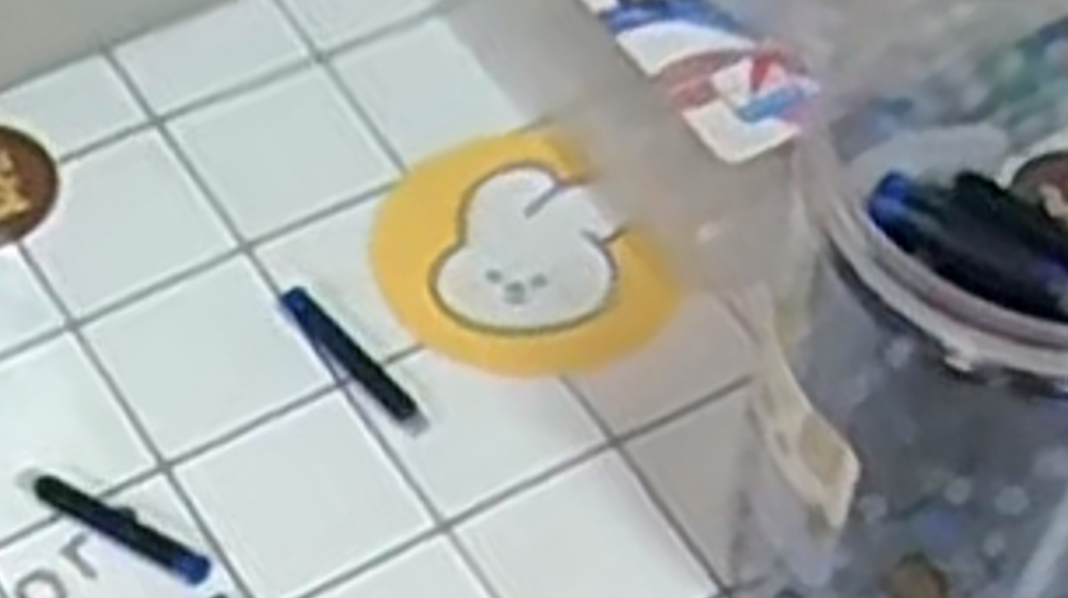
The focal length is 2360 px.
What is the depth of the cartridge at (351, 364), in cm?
58.1
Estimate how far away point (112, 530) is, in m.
0.549
